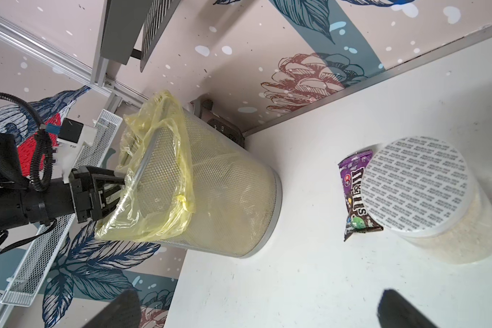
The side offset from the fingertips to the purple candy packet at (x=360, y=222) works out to 139 millimeters right.
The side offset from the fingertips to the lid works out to 128 millimeters right.
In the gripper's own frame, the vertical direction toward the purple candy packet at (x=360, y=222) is down.
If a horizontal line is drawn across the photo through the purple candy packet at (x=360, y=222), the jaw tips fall below it.
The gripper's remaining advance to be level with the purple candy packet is 206 millimeters.
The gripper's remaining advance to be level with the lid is 107 millimeters.
